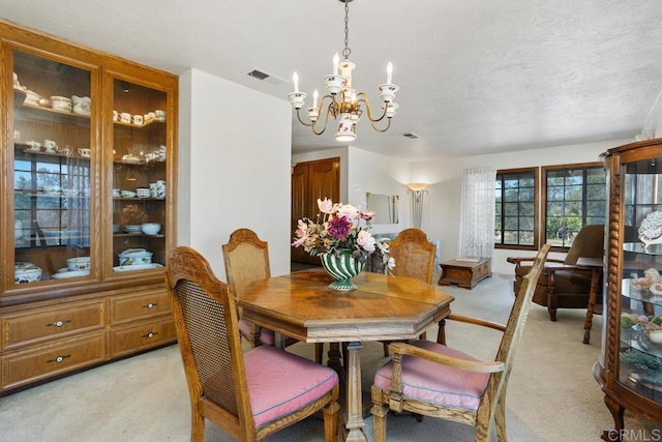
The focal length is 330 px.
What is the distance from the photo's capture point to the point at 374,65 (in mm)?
2768

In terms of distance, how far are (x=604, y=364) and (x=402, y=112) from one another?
10.5ft

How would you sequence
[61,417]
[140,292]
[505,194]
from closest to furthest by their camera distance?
[61,417]
[140,292]
[505,194]

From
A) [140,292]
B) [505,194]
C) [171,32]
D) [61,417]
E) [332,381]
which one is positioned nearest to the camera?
[332,381]

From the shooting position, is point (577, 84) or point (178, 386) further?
point (577, 84)

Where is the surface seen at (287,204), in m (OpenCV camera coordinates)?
(-0.49, -0.19, 3.72)

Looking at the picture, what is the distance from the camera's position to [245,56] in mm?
2646

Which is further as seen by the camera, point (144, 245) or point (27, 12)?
point (144, 245)

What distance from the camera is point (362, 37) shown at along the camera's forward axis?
234 centimetres

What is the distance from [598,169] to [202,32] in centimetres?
659

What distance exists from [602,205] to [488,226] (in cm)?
184

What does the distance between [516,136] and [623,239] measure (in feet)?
13.9

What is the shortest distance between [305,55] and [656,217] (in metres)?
2.41

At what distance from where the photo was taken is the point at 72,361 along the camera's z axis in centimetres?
239

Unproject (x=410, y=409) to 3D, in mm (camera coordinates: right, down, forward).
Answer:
(344, 818, 1440)

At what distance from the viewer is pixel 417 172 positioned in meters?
7.86

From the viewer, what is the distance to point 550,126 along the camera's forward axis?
470cm

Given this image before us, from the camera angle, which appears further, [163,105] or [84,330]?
[163,105]

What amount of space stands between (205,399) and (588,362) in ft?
9.63

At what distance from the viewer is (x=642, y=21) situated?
2105 mm

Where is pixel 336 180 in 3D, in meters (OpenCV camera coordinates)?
(0.11, -0.76, 6.28)

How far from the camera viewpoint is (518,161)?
6.54 m

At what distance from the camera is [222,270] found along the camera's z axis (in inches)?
124
